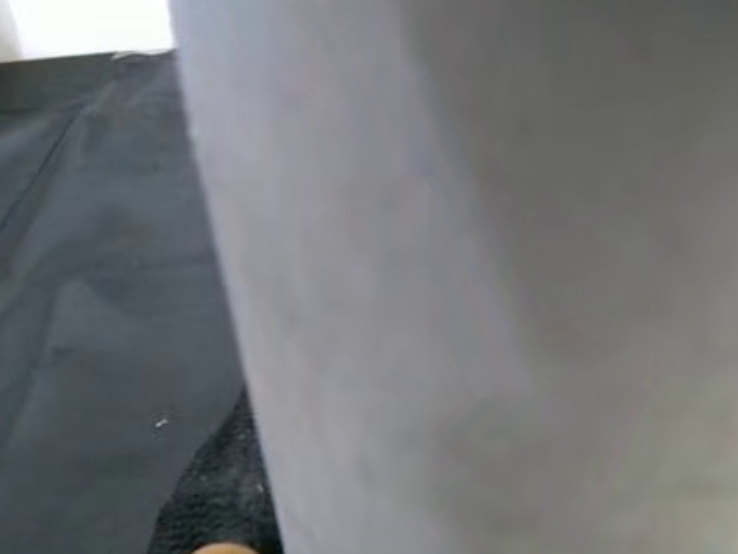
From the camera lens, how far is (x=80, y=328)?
1.009ft

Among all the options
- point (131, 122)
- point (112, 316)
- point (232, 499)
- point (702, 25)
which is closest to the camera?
point (702, 25)

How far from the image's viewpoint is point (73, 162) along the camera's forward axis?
0.45 m

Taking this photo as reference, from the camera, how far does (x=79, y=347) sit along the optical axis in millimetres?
296

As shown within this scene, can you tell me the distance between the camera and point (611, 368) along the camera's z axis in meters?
0.05

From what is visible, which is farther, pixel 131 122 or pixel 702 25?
pixel 131 122

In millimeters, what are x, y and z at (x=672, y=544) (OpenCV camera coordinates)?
(25, 22, 57)

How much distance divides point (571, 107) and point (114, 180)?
1.360 feet

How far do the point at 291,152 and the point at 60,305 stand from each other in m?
0.30

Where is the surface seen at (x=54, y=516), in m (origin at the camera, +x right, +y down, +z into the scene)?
(-0.096, 0.074, 0.227)

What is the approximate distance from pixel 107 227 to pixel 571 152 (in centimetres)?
36.6

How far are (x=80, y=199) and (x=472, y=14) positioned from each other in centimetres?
40.2

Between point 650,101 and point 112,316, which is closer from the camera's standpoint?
point 650,101

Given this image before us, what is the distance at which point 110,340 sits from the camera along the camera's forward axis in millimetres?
298

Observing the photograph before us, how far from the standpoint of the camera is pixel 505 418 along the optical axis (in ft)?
0.18

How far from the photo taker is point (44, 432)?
0.846 ft

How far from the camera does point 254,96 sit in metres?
0.05

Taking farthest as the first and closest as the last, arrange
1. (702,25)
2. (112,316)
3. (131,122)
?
(131,122) > (112,316) > (702,25)

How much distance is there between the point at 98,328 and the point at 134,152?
180 mm

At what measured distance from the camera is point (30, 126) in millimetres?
500

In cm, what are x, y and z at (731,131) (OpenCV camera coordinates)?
(2.4, -0.9, 4.3)

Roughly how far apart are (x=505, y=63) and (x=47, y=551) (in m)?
0.22
